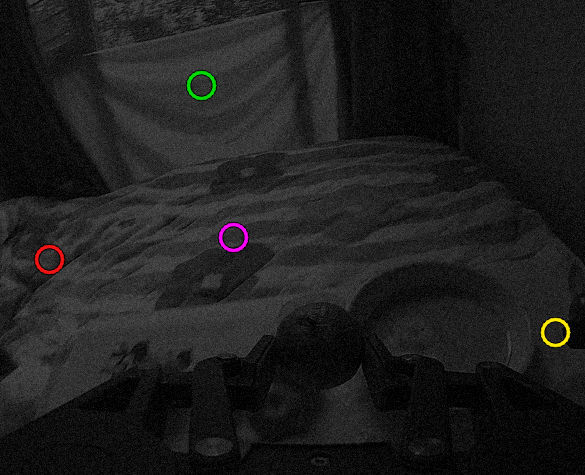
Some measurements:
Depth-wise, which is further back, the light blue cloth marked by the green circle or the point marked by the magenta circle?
The light blue cloth marked by the green circle
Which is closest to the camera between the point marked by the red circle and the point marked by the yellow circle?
The point marked by the yellow circle
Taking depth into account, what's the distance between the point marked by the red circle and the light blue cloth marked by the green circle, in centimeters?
97.9 cm
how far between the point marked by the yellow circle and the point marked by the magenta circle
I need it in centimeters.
76.6 cm
